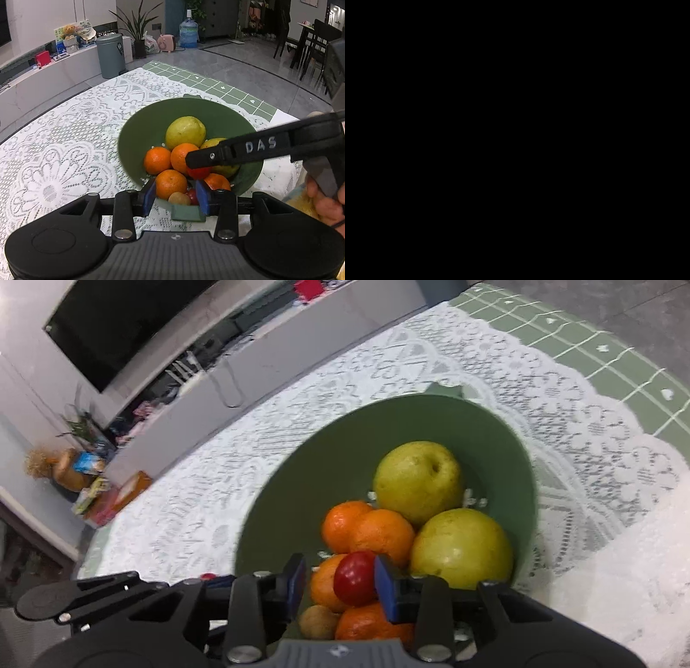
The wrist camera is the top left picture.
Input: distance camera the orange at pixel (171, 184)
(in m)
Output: Depth: 0.21 metres.
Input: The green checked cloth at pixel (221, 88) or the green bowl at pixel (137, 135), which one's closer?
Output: The green bowl is closer.
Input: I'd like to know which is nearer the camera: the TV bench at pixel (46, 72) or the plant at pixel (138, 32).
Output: The TV bench is closest.
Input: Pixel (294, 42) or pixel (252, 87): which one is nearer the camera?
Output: Looks like pixel (252, 87).
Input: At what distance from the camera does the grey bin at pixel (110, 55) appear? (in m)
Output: 1.38 metres from the camera.
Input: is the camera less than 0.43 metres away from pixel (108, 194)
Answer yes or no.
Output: yes
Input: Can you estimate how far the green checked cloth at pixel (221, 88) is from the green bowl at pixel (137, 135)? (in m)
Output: The distance is about 0.34 metres.
